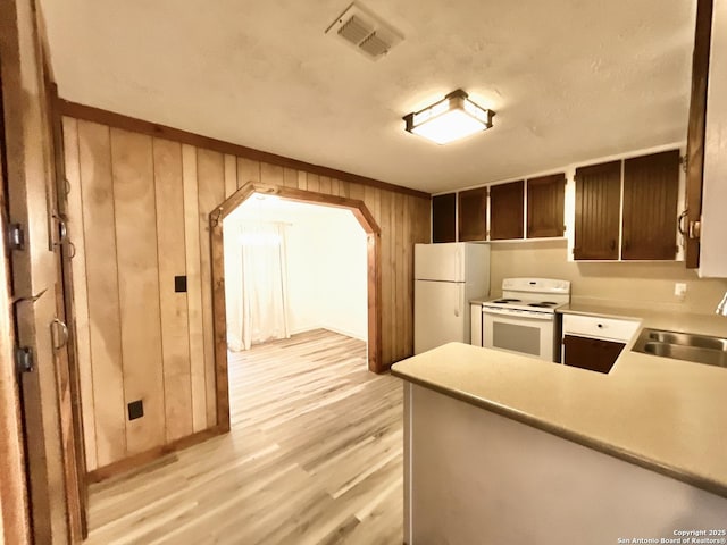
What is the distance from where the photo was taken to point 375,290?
11.8 ft

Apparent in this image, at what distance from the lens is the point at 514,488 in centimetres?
109

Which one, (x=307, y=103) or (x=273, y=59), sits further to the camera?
(x=307, y=103)

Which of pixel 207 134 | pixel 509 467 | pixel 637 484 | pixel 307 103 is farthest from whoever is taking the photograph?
pixel 207 134

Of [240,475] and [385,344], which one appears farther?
[385,344]

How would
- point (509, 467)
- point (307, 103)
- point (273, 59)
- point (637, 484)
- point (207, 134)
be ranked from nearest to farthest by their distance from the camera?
1. point (637, 484)
2. point (509, 467)
3. point (273, 59)
4. point (307, 103)
5. point (207, 134)

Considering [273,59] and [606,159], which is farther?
[606,159]

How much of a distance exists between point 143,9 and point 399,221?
3016mm

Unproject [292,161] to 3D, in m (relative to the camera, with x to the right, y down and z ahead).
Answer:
(-0.64, -1.00, 2.76)

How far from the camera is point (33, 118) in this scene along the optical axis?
85cm

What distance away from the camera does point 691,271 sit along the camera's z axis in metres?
2.69

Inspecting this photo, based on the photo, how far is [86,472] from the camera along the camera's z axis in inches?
75.6

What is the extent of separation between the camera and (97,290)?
1.93 metres

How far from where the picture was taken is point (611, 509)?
899mm

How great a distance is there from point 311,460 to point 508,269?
3.09 meters

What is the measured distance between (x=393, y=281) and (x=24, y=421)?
335cm

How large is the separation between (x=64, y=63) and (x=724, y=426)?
2.89 m

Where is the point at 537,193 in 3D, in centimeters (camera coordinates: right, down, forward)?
(188, -85, 331)

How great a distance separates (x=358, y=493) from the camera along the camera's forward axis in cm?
187

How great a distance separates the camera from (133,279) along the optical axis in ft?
6.72

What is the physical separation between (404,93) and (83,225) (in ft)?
6.78

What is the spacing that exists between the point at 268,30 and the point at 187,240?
1552mm

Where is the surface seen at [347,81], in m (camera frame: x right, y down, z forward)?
(-0.09, -0.99, 1.59)
